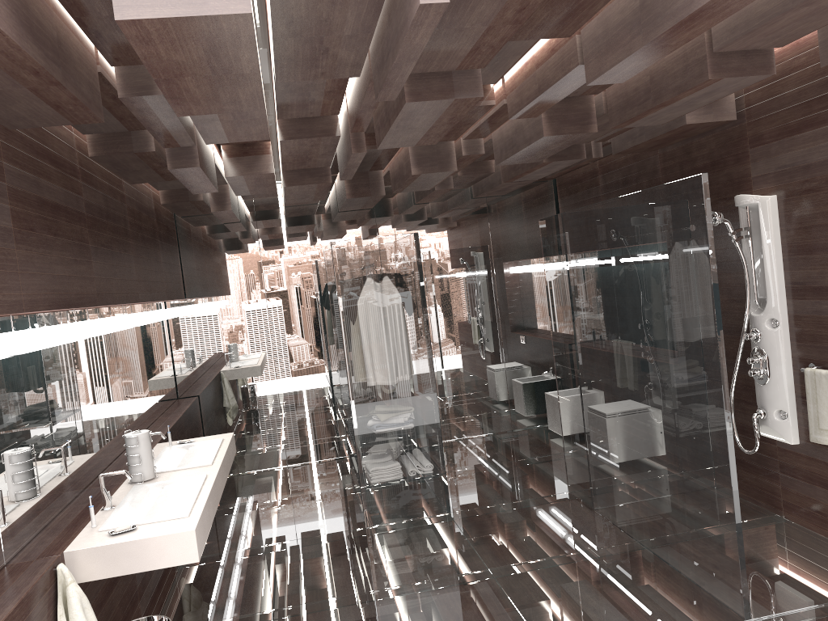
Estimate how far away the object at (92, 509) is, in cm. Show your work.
Endpoints: (89, 495), (94, 528)
Physical size ≈ 13.6 cm
Size in the image = √((94 - 89)² + (528 - 495)²) = 33 px
Focal length ≈ 720 px
Depth = focal length · physical size / size in the image = 720 · 13.6 / 33 = 296.7 cm
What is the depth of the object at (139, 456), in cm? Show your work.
Endpoints: (136, 430), (142, 482)
Physical size ≈ 27.1 cm
Size in the image = √((142 - 136)² + (482 - 430)²) = 52 px
Depth = focal length · physical size / size in the image = 720 · 27.1 / 52 = 375.2 cm
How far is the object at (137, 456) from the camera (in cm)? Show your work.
Endpoints: (136, 430), (143, 482)
Physical size ≈ 27.1 cm
Size in the image = √((143 - 136)² + (482 - 430)²) = 52 px
Depth = focal length · physical size / size in the image = 720 · 27.1 / 52 = 375.2 cm
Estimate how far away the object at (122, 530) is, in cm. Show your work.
Endpoints: (108, 533), (136, 527)
Physical size ≈ 11.9 cm
Size in the image = √((136 - 108)² + (533 - 527)²) = 29 px
Depth = focal length · physical size / size in the image = 720 · 11.9 / 29 = 295.4 cm
